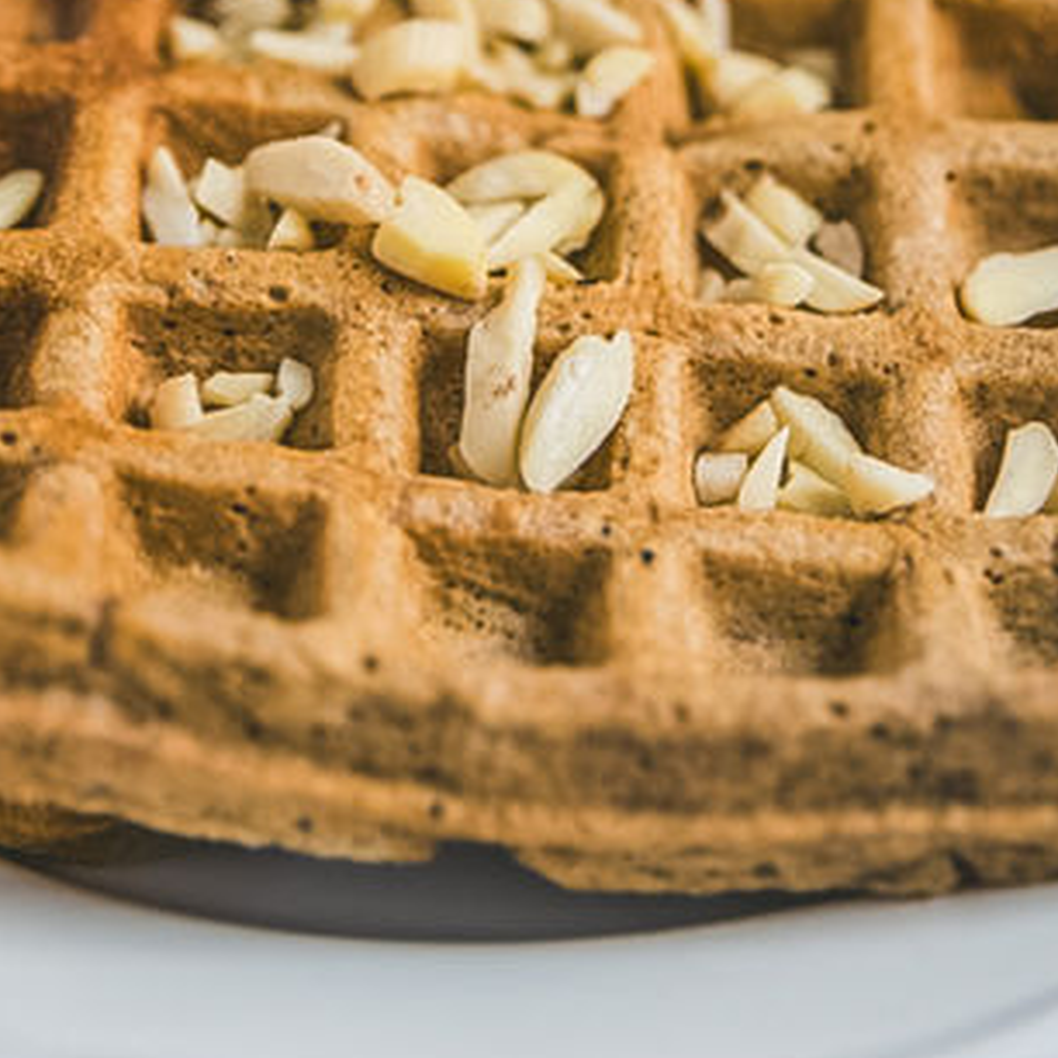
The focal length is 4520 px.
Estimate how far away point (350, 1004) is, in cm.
32.9
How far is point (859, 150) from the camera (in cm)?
37.9
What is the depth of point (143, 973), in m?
0.331
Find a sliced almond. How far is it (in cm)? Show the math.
Position in the image: (499, 378)
Opposite edges: (489, 485), (527, 257)
Span in pixels = √((527 − 489)² + (485 − 257)²) = 231 px
Physical span ≈ 1.8 cm
Distance = focal length × physical span ÷ span in pixels = 4520 × 1.8 ÷ 231 = 35.2 cm
